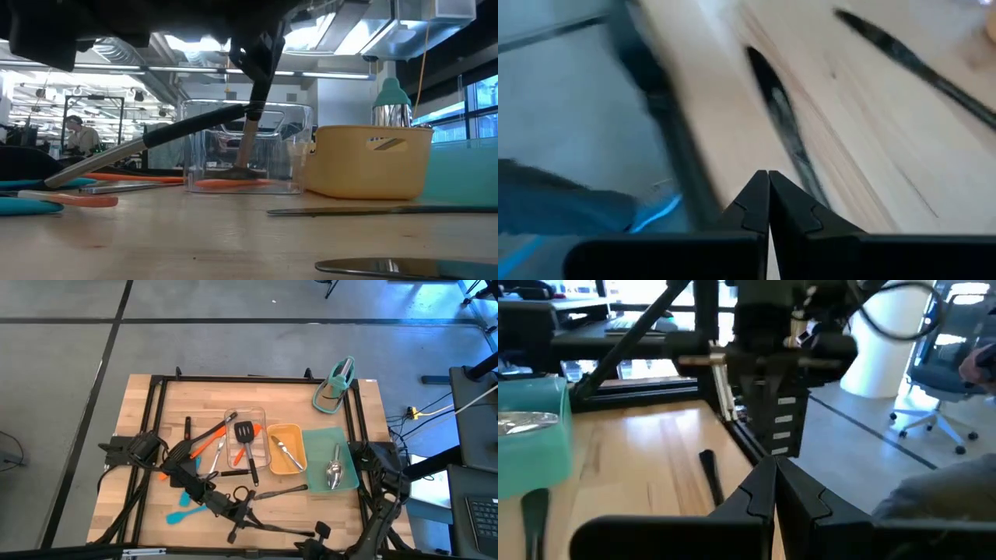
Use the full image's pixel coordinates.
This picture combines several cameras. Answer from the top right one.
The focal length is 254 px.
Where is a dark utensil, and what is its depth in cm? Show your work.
Pixel: (779, 117)
Edge pixels: (777, 133), (797, 125)
Size in pixels = sqrt((797 - 777)**2 + (133 - 125)**2) = 22 px
Real size ~ 1.7 cm
Depth = focal length * real size / size in pixels = 254 * 1.7 / 22 = 19.6 cm
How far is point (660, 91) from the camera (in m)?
0.209
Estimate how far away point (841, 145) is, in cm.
19.3
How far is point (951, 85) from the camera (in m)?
0.216
